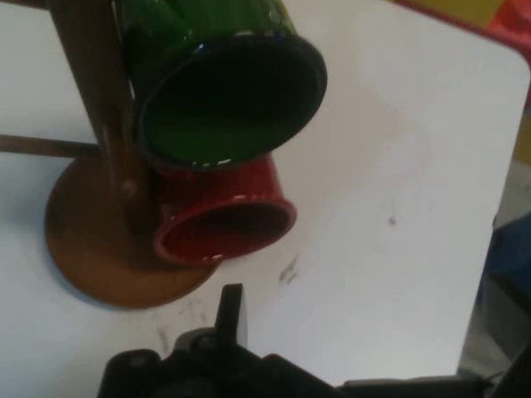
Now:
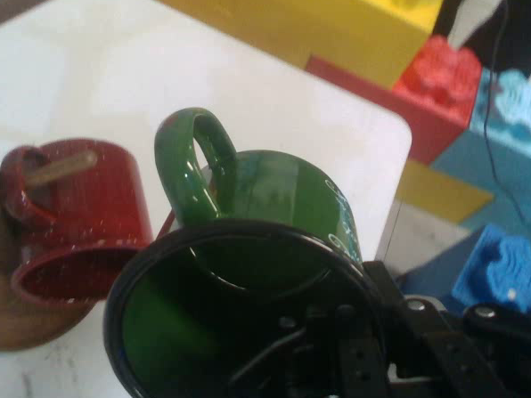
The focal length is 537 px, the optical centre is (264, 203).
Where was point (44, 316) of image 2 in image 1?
[174, 273]
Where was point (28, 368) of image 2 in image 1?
[163, 323]
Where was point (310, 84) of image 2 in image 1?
[417, 22]
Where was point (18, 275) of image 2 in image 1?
[160, 232]
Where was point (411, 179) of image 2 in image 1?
hidden
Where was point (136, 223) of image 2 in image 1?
[269, 176]
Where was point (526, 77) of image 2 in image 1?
out of view
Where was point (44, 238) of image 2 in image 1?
[184, 194]
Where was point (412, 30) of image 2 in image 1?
out of view
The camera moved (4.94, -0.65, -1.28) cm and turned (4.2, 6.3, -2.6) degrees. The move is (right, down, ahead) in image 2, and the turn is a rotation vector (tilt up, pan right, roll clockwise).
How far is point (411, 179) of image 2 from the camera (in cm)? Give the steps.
In image 1: hidden, so can't triangulate
Depth by eye ≈ 120.2 cm
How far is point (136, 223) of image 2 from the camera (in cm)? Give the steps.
In image 1: (269, 176)
Lens distortion: small
With the camera's turn undone = (269, 176) rotated by (-4.2, -6.3, 2.6) degrees = (210, 214)
Shift in x = 210 - 136 = 74 px
Pixels from centre = 210 - 264 = -54 px
Depth = (focal length × move right - pixels from centre × move ahead) / shift = (537 × 4.94 - (-54) × (-1.28)) / 74 = (2652.78 - 69.12) / 74 = 2583.66 / 74 = 34.9 cm
